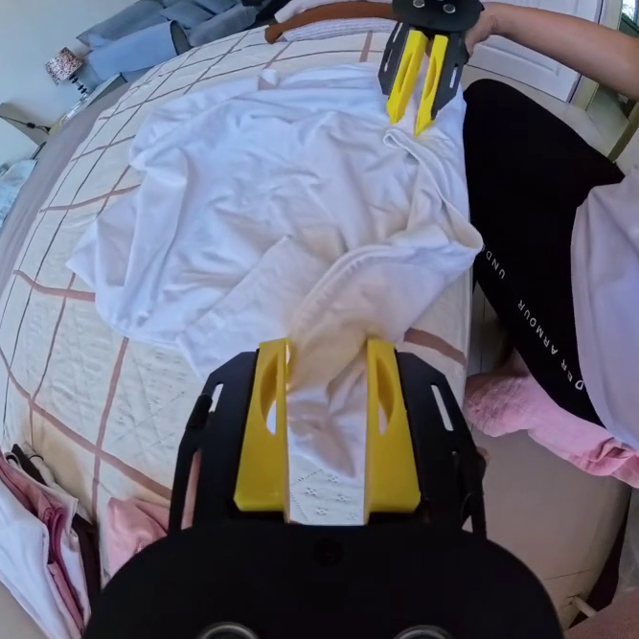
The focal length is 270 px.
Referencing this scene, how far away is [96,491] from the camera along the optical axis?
210 mm

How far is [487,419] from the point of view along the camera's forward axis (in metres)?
0.450

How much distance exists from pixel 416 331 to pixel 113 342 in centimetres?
32.7

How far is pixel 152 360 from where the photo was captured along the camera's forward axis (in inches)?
9.50

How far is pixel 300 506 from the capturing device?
17.9 cm

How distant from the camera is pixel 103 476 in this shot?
213 millimetres

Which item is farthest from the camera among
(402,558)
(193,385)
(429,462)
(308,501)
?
(193,385)

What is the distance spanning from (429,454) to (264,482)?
0.156 feet

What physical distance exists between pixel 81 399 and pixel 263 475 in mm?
345

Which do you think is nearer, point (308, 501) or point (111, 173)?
point (308, 501)

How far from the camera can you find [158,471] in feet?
0.668

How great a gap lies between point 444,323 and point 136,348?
1.016 ft

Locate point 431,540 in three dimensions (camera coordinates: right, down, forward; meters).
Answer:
(0.025, 0.047, 0.042)

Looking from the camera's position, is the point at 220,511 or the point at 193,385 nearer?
the point at 220,511

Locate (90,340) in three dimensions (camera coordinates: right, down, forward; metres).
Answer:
(-0.297, 0.020, 0.273)

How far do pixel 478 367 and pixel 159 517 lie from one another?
34.22 inches

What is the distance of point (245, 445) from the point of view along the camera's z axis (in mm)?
72

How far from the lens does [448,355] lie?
8.59 inches

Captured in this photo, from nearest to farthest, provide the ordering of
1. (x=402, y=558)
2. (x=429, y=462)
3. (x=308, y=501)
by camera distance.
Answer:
(x=402, y=558), (x=429, y=462), (x=308, y=501)

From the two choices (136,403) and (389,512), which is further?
(136,403)

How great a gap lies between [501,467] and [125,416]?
0.928m

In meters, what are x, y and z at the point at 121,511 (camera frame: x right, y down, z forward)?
(-0.180, 0.166, 0.160)

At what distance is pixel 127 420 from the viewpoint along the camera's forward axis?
8.93 inches
